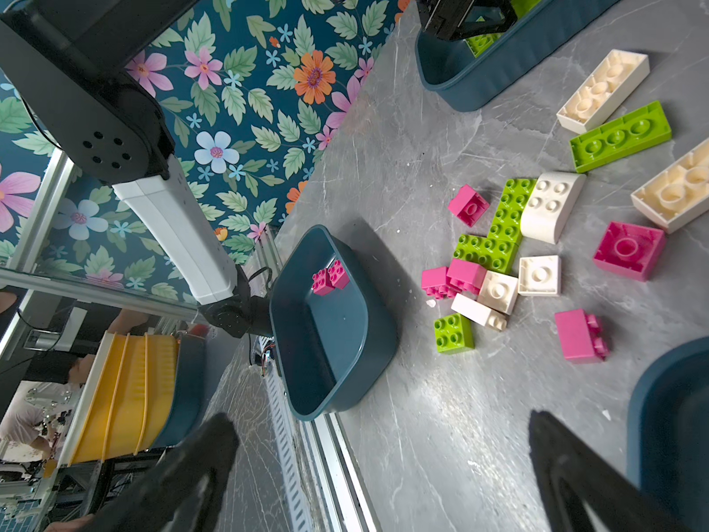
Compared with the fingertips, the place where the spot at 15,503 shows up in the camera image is lower.
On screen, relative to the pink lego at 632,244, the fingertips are lower.
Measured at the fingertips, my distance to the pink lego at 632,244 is 23.2cm.
